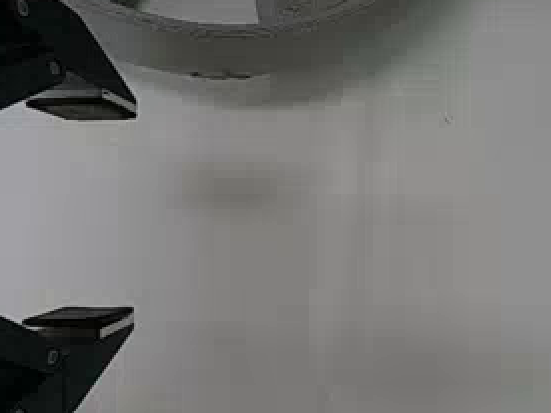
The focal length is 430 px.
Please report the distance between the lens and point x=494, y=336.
From the viewpoint of this photo, point x=494, y=336 is 240mm away.
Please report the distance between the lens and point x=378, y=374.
From the viewpoint of this photo, point x=378, y=374 is 237mm away.
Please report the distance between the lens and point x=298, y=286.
From the viewpoint of this photo, point x=298, y=286 is 240mm away.
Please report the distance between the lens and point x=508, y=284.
From the viewpoint of this photo, point x=508, y=284 is 241mm away.
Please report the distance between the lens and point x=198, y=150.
From the viewpoint of this photo, point x=198, y=150 is 244mm away.
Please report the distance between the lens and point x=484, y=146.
From the viewpoint of this photo, point x=484, y=146 is 246mm away.
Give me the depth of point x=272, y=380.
The camera sees point x=272, y=380 at a depth of 237mm.
